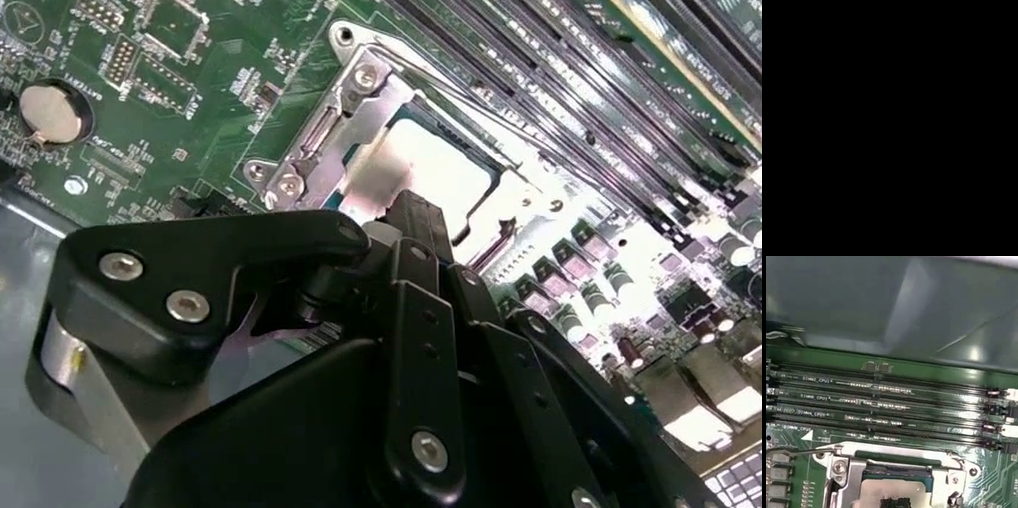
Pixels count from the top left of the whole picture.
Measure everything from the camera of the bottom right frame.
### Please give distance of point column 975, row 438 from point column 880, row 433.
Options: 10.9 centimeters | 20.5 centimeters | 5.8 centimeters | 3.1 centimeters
5.8 centimeters

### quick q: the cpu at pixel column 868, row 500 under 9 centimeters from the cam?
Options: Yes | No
No

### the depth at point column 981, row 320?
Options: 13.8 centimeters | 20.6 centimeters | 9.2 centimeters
9.2 centimeters

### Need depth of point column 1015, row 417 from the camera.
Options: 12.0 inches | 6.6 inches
6.6 inches

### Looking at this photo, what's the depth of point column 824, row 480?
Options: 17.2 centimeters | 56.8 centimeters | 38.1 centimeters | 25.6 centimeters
17.2 centimeters

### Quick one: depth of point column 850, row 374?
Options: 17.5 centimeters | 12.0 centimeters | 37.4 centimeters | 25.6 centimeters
17.5 centimeters

